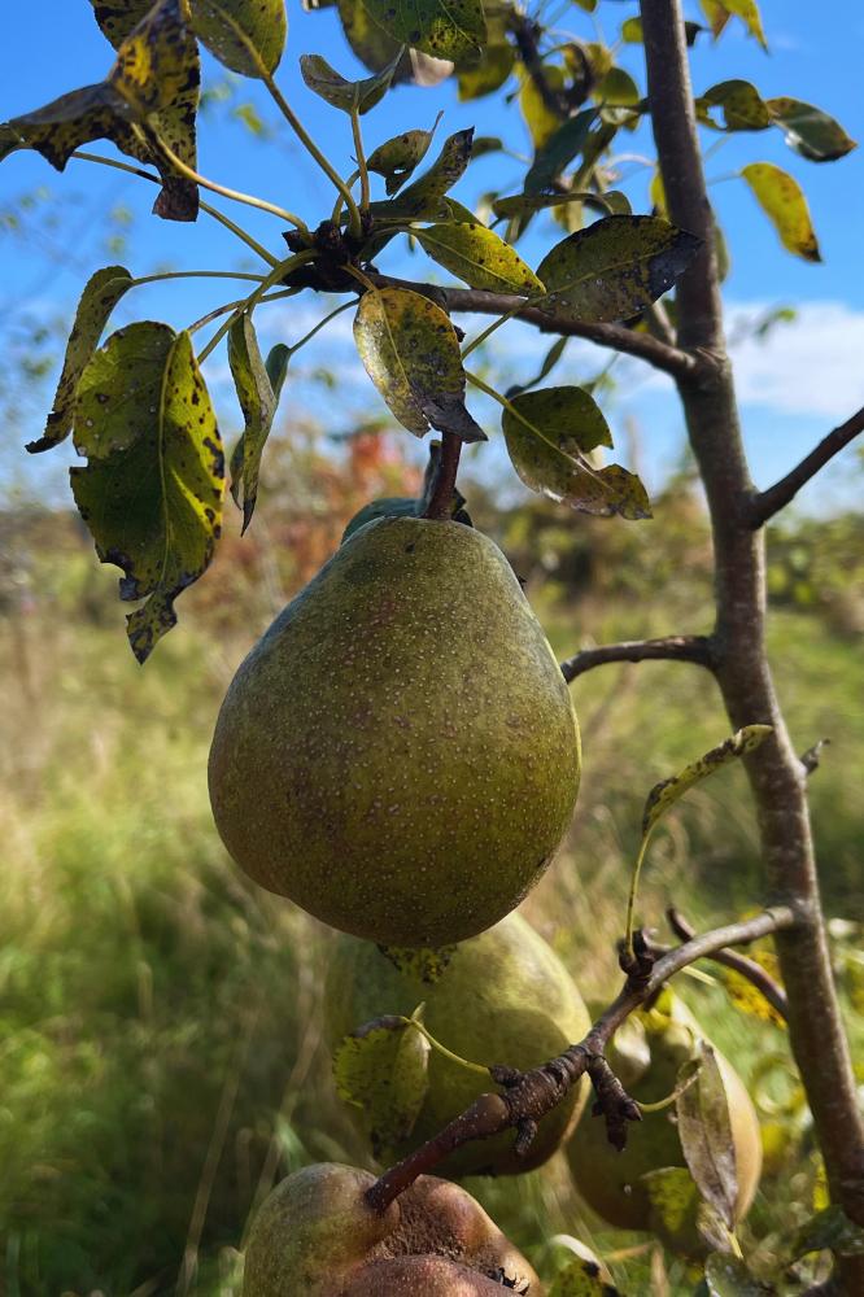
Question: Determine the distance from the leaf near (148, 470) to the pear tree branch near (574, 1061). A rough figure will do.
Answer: 6 inches

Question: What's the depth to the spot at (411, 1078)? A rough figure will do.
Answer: 15 inches

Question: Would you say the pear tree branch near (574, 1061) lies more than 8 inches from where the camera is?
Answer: yep

